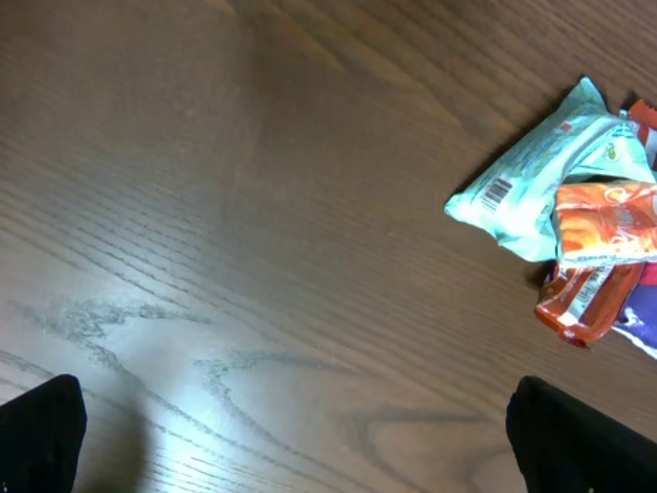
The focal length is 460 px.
**How far must you still advance to be level with the teal packet near [547, 174] (centimetres)?**
19.3 cm

**By how much should the gripper move forward to bring its tips level with the orange-brown bar near [582, 295] (centimetres)?**
18.5 cm

**Sideways distance, fingertips to the teal packet near [547, 174] (centimetres)?**
15.1 cm right

**The gripper needs to line up with the orange-brown bar near [582, 295]; what side-to-side move does that take (centimetres)?**
19.1 cm right

